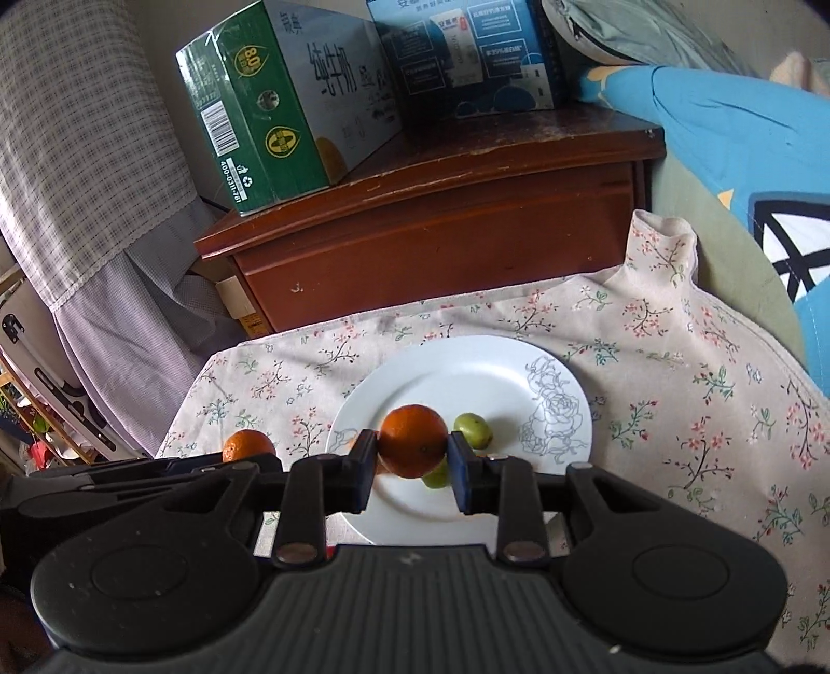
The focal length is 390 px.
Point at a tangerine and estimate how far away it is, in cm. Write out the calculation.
Pixel: (413, 431)
Opposite edges: (412, 404), (412, 478)
Size in pixels = 478 - 404 = 74 px
Actual size ≈ 2.8 cm
Distance from the camera = focal length · actual size / size in pixels = 390 · 2.8 / 74 = 14.8 cm
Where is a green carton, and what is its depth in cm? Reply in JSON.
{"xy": [289, 87], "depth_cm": 26.3}
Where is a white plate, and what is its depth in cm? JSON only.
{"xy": [534, 406], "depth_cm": 28.6}
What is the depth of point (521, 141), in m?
0.284
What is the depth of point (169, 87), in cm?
53.2
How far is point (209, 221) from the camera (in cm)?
63.8
